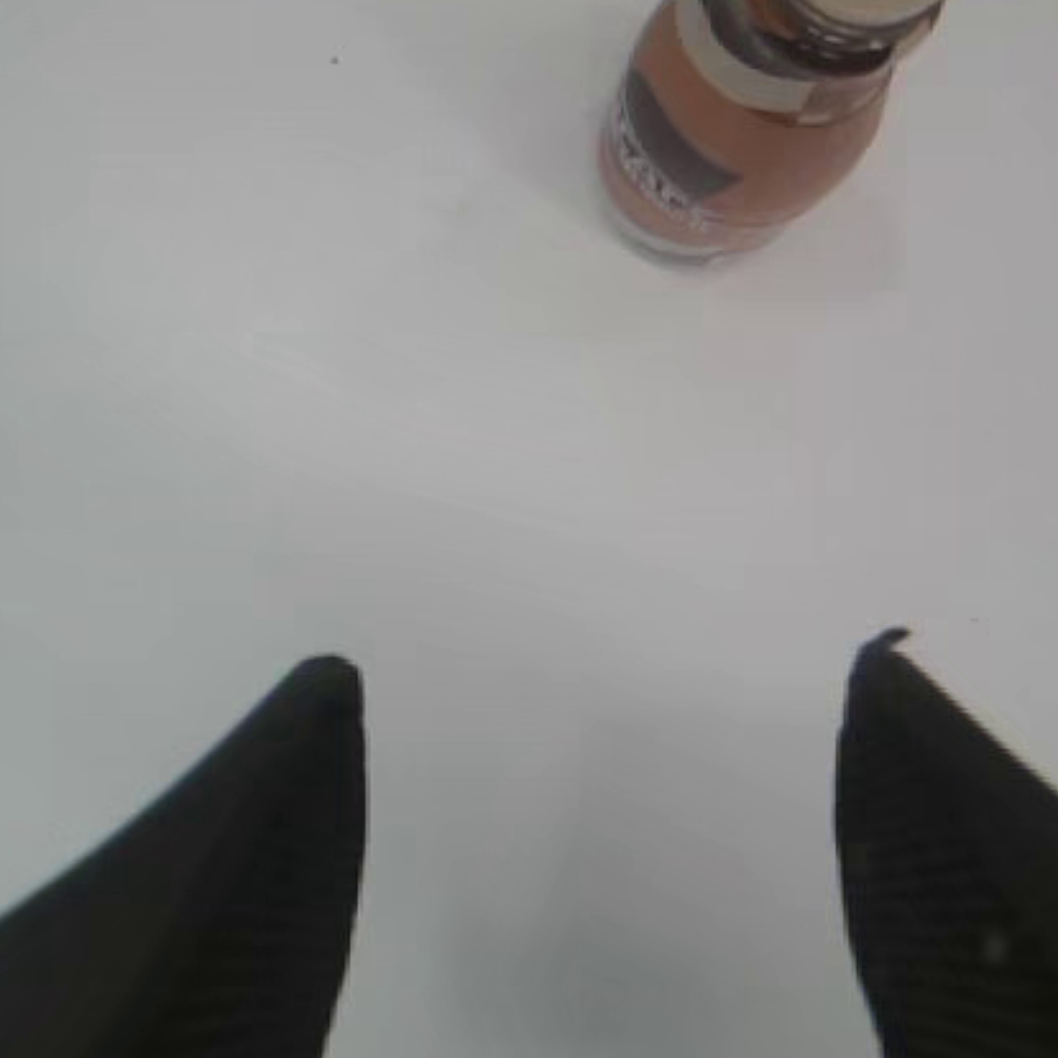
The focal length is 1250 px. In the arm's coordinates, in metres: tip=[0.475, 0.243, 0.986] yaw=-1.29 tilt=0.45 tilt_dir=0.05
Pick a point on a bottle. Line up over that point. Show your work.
Bottle: at (752, 95)
Going straight down, the gripper lands at: (504, 586)
Gap right in the picture ~ 0.042 m
Gap up in the picture ~ 0.102 m
Picture right, in the arm's axes = (cos(yaw), sin(yaw)) = (cos(-1.29), sin(-1.29)) = (0.277, -0.961)
Picture up, in the arm's axes = (-sin(yaw), cos(yaw)) = (0.961, 0.277)
Move = gap right * picture right + gap up * picture up = 0.042 * (0.277, -0.961) + 0.102 * (0.961, 0.277) = (0.110, -0.012) m
Goal = tip + move = (0.475, 0.243) + (0.110, -0.012) = (0.585, 0.231) m
Distance to move = sqrt(0.110**2 + (-0.012)**2) = 0.111 m
Already lined up (within 0.02 m)? 0.111 >= 0.02, so no
